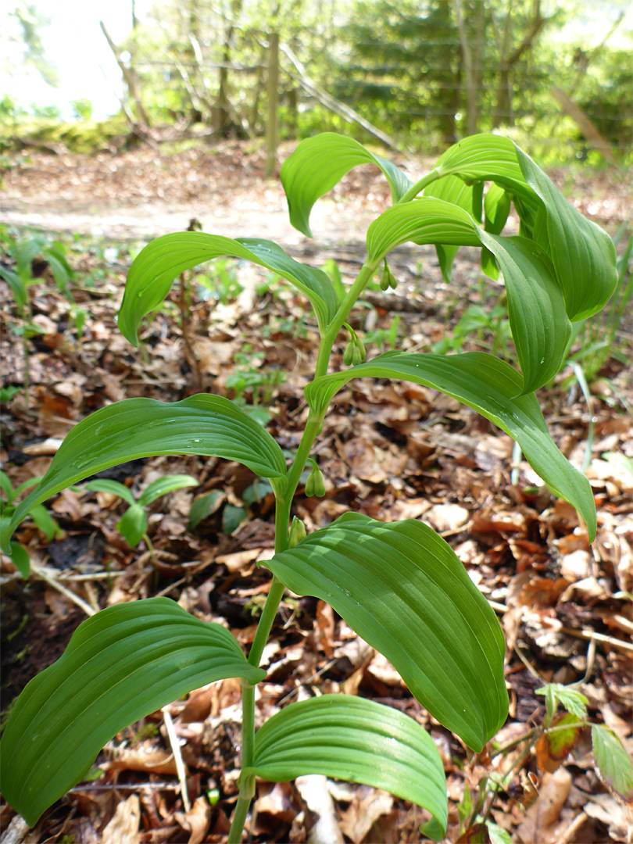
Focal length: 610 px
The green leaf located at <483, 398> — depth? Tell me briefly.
Estimated at 23.9 centimetres.

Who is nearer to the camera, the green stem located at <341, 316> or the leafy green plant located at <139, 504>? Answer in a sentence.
The green stem is closer to the camera.

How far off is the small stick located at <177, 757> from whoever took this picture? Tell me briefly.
Depth: 36.5 centimetres.

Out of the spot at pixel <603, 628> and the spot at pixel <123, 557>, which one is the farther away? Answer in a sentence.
The more distant is the spot at pixel <123, 557>.

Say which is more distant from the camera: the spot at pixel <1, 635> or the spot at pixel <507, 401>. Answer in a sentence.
I think the spot at pixel <1, 635>.

